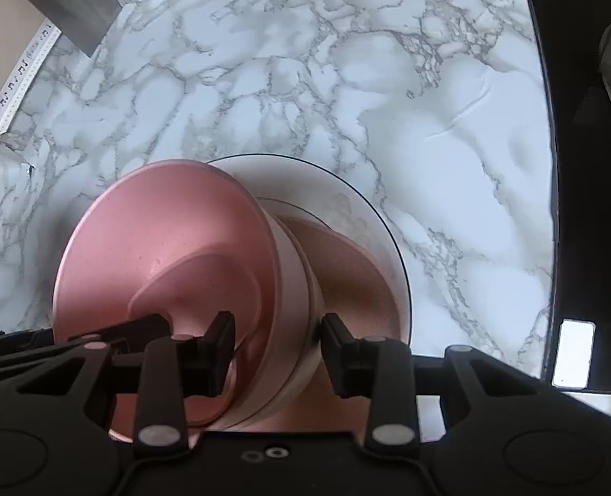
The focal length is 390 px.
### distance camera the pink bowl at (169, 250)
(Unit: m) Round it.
Approximately 0.16 m

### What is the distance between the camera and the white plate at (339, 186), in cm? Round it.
Approximately 22 cm

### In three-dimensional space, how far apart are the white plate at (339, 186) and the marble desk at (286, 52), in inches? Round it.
Approximately 6 in

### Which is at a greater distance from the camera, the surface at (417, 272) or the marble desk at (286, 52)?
The marble desk at (286, 52)

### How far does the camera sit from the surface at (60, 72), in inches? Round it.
Approximately 14 in

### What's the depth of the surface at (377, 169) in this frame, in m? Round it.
Approximately 0.26 m

